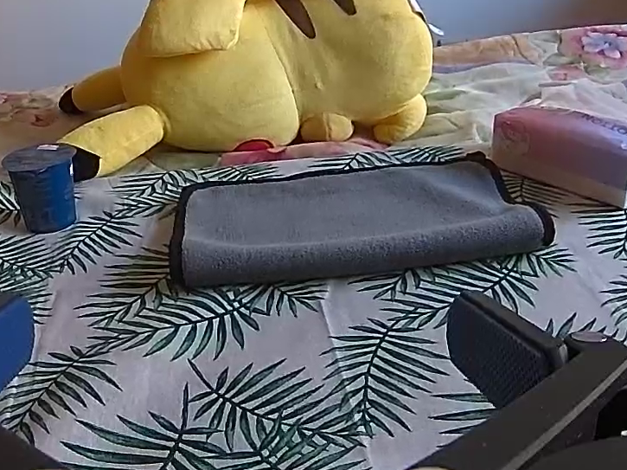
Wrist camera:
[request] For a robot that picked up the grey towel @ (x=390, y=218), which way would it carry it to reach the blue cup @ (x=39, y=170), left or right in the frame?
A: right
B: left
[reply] B
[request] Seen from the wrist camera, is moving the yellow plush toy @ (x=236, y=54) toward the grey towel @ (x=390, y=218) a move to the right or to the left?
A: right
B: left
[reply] A
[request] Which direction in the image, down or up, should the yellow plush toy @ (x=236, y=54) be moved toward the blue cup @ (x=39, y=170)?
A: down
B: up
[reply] A
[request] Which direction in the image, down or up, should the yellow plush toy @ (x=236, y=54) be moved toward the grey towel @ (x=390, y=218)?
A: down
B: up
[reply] A
